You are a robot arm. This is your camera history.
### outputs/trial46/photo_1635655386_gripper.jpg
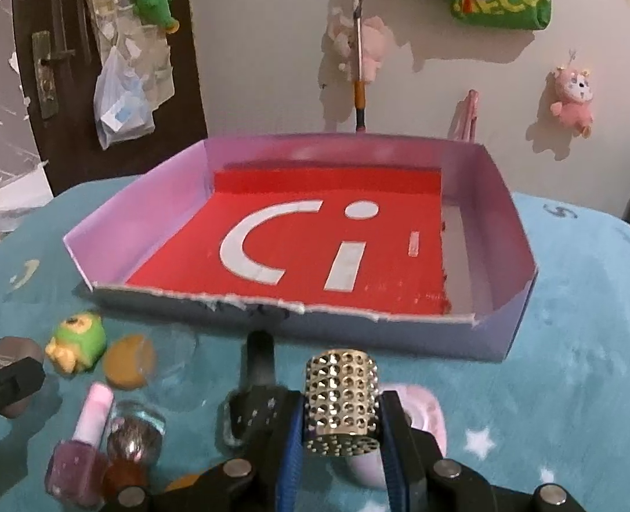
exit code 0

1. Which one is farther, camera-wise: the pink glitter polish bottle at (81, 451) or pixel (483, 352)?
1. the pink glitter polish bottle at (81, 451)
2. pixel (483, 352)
2.
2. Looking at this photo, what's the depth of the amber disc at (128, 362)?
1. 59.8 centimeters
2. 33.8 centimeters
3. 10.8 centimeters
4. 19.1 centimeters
4.
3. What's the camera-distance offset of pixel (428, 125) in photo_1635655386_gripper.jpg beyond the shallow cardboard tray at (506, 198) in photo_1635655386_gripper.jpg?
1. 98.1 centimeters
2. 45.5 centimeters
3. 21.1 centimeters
1.
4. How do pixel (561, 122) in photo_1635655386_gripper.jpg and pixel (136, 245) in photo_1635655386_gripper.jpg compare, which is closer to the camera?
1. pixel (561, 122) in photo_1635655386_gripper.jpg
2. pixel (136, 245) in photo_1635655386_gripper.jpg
2.
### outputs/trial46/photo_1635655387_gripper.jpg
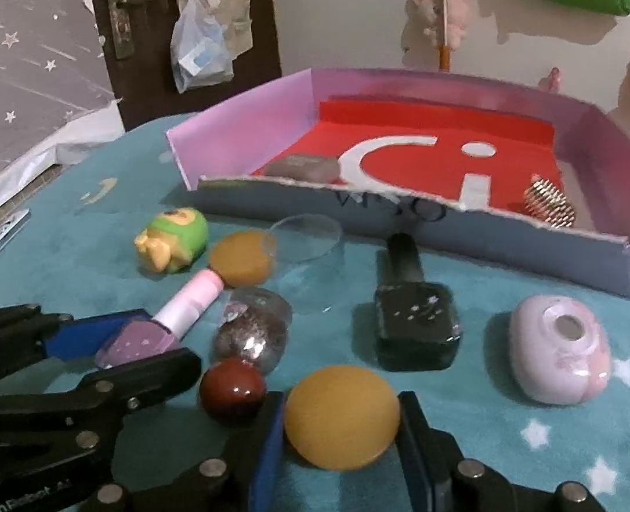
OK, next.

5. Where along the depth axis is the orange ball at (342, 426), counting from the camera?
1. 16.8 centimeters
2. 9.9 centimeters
2.
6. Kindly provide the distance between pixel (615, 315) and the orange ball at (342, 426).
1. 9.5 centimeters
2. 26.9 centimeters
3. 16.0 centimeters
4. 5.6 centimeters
3.
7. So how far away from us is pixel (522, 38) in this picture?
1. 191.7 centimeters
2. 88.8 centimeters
2.
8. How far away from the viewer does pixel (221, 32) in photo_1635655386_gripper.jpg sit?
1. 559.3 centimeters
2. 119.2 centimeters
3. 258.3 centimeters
2.
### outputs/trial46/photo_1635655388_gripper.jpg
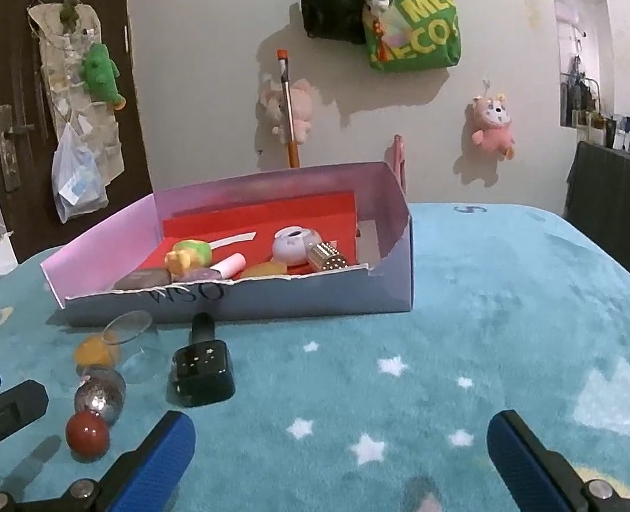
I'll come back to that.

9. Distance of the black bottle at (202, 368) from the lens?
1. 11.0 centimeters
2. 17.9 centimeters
2.
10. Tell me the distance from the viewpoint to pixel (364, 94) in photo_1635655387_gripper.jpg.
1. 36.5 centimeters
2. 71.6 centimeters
1.
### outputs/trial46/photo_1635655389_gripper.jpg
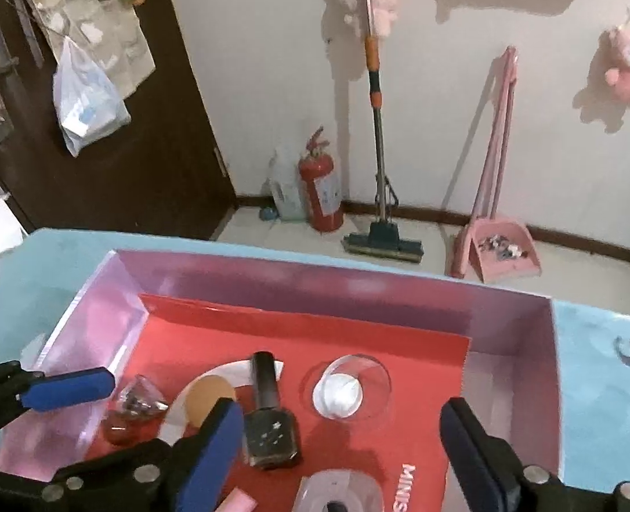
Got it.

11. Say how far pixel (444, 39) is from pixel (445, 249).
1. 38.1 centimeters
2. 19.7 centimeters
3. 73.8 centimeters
3.
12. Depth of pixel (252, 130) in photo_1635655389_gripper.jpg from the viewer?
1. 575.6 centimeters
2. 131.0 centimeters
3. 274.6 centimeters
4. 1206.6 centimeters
2.
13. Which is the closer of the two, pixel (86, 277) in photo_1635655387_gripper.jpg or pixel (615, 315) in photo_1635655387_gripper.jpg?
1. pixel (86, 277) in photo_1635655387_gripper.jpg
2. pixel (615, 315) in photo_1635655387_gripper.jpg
2.
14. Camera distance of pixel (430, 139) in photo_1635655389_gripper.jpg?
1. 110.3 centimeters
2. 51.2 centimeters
1.
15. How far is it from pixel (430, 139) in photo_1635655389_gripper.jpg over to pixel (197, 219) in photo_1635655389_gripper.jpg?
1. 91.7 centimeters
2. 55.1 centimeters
1.
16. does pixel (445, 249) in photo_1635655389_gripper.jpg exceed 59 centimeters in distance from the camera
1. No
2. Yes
2.
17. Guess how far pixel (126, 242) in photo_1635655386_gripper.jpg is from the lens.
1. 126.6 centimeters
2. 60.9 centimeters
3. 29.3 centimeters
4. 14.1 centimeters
3.
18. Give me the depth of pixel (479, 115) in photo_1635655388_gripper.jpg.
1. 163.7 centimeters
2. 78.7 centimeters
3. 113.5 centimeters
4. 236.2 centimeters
3.
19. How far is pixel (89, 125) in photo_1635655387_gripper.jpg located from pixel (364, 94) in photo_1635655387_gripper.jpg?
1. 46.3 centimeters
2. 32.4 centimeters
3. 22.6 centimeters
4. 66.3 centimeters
4.
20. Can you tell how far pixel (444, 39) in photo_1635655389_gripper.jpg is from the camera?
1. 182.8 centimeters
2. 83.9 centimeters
2.
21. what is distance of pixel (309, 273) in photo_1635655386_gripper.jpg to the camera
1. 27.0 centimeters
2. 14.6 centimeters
1.
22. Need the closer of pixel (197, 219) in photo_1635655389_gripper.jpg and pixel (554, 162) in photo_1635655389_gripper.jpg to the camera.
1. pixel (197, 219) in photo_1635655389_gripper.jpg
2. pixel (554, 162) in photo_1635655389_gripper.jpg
2.
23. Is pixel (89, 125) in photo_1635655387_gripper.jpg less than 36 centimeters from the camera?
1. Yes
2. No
2.
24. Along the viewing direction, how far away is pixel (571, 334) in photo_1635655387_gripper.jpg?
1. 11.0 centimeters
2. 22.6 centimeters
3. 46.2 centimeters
1.
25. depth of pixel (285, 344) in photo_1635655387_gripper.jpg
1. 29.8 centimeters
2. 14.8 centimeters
2.
